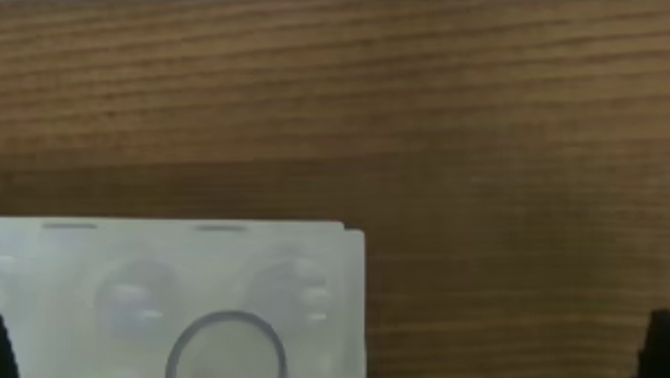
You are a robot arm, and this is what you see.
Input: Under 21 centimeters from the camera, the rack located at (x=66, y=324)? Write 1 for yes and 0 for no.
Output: 1
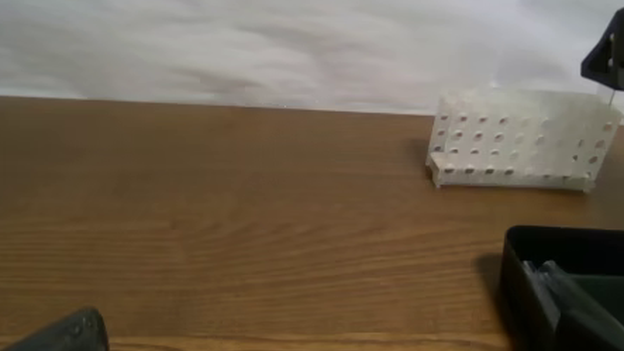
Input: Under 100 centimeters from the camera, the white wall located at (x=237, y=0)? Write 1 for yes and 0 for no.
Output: 1
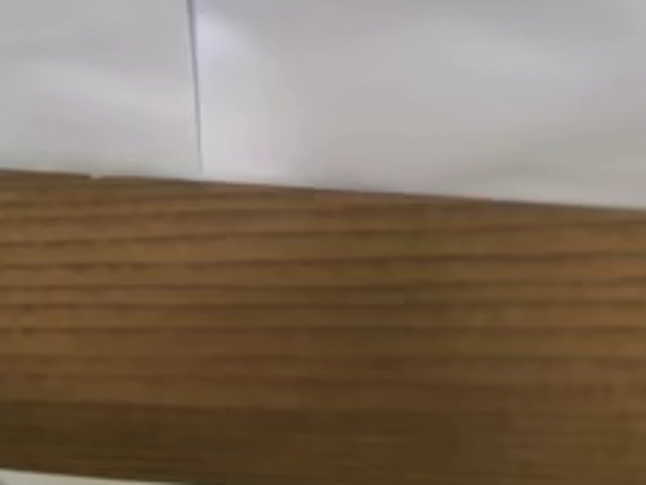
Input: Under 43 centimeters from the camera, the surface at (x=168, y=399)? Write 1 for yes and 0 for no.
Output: 1
